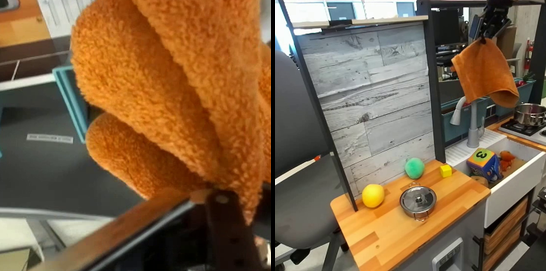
I need to know: is the spot at x=14, y=78 over 0.3 metres from the camera? Write 1 for yes and 0 for no.
1

Tell me whether the spot at x=85, y=211 is closer to the camera than the spot at x=231, y=95. Write 1 for yes and 0 for no.
0

Looking at this photo, is the spot at x=214, y=160 farther from the camera than the spot at x=97, y=260? Write 1 for yes and 0 for no.
1

At what distance from the camera does the spot at x=157, y=102 appear, in m?
around 0.13 metres

How far is the spot at x=255, y=189 from the spot at x=97, y=260, in m?
around 0.06 metres

Estimate the camera's range to the spot at x=255, y=189. Give it in m.
around 0.13 metres

Please determine how far apart the spot at x=14, y=78 and the spot at x=85, y=211 are. Give it in m.
around 0.17 metres

